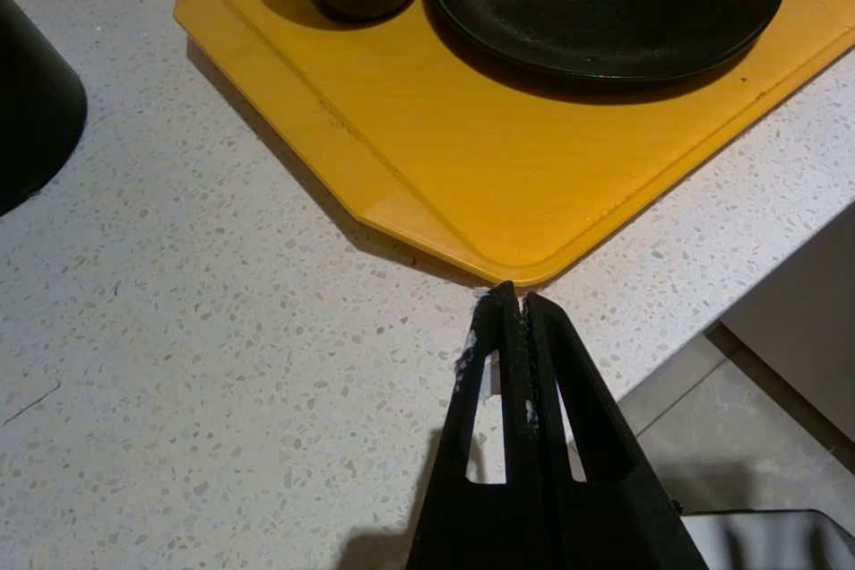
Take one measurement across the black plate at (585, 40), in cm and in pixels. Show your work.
Real size ≈ 15.5 cm
Endpoints: (470, 40), (754, 40)
Apparent size = 754 - 470 = 284 px
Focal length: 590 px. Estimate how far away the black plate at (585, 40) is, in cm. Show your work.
Distance = focal length * real size / apparent size = 590 * 15.5 / 284 = 32.2 cm
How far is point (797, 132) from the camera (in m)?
0.309
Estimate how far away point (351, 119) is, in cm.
31.2
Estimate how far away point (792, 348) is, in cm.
100.3
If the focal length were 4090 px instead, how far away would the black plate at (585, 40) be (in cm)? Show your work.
Distance = focal length * real size / apparent size = 4090 * 15.5 / 284 = 223.2 cm
